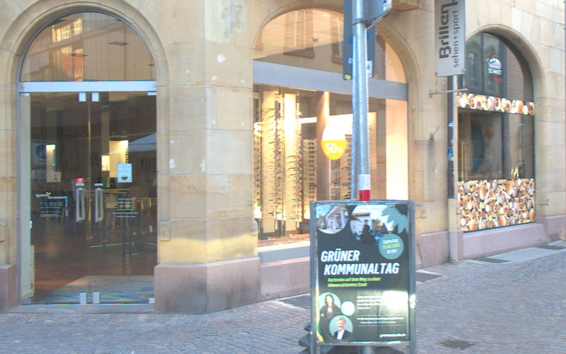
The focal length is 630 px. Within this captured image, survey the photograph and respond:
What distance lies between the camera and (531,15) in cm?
1140

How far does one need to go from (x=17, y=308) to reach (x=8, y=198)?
3.58ft

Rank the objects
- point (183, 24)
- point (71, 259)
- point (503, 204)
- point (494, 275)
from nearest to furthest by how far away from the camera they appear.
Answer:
point (183, 24)
point (494, 275)
point (71, 259)
point (503, 204)

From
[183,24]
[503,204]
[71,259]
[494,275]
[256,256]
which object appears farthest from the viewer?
[503,204]

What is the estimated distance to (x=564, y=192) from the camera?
40.6 ft

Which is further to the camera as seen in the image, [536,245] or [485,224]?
[536,245]

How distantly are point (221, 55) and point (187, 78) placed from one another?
45cm

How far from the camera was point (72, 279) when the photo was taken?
333 inches

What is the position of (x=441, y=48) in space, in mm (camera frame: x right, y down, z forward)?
(2341, -1813, 9176)

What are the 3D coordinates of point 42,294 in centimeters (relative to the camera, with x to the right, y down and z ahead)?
(-276, 129, 739)

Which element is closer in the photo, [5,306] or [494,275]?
[5,306]

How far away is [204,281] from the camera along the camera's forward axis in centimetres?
647

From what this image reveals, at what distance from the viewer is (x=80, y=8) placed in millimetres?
6665

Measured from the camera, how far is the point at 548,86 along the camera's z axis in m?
11.9

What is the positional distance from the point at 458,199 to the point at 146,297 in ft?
16.5

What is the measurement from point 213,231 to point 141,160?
15.6 meters

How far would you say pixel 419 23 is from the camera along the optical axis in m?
8.99

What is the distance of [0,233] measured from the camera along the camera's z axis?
655 centimetres

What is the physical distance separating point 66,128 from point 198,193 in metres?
18.8

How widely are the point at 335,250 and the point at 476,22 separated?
7.27 metres

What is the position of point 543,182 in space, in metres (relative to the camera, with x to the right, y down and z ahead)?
(5.01, 0.10, 11.94)

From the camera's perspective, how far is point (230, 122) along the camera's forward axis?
22.0 feet
